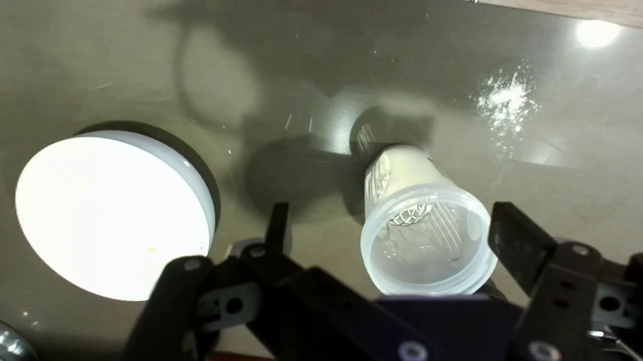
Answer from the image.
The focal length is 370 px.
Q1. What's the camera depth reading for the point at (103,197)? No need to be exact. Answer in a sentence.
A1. I'd estimate 31 centimetres.

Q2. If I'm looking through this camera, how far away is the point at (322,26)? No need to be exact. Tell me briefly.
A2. 31 centimetres.

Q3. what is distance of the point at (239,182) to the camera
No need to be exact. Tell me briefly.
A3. Somewhere near 38 centimetres.

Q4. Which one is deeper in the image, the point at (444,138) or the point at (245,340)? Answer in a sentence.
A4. The point at (245,340) is deeper.

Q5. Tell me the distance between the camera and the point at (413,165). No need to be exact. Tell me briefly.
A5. Maybe 29 centimetres.

